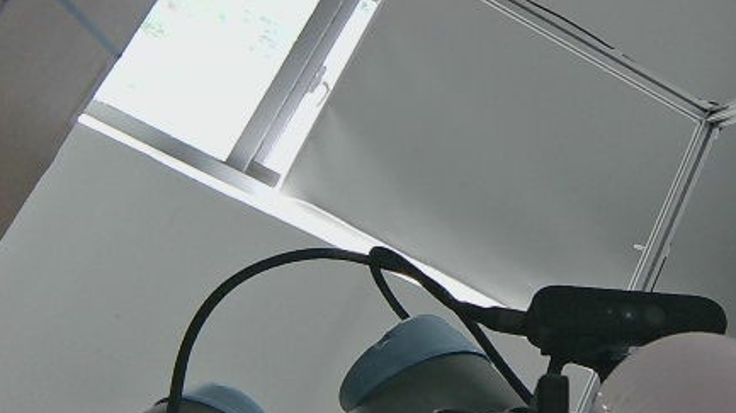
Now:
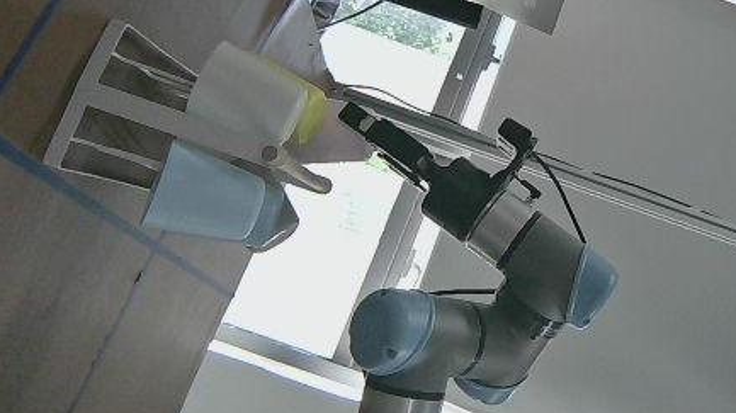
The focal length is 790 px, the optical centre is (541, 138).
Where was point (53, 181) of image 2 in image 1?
out of view
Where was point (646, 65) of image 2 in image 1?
out of view
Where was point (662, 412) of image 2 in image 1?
[546, 258]
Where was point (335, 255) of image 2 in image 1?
[240, 57]
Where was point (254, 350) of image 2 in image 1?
[141, 139]
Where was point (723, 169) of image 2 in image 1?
[649, 37]
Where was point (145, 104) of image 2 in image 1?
out of view
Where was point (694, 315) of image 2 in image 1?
[594, 173]
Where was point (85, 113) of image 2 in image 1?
out of view
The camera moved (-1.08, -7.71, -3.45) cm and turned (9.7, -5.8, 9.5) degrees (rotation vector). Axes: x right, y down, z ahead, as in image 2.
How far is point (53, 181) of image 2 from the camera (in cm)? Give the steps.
Match in image 1: out of view, so can't triangulate
Estimated depth ≈ 66.1 cm
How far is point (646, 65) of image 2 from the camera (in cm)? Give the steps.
Match in image 1: out of view, so can't triangulate
Estimated depth ≈ 287.8 cm
